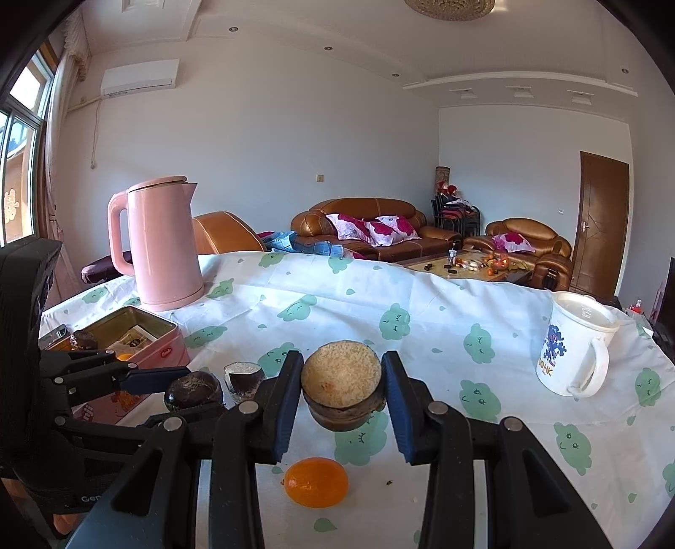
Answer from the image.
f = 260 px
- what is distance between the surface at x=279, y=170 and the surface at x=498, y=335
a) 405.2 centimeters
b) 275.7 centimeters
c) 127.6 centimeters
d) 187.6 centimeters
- b
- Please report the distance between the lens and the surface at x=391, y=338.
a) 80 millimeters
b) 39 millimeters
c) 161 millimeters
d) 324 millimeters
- d
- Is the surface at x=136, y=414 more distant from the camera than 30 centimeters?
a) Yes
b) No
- b
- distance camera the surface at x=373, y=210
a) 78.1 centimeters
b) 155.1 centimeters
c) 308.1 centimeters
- c
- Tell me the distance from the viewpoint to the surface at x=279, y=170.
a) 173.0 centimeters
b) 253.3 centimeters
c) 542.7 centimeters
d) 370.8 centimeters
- b
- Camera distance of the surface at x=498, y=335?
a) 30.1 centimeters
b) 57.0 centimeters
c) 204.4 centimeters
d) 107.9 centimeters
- a
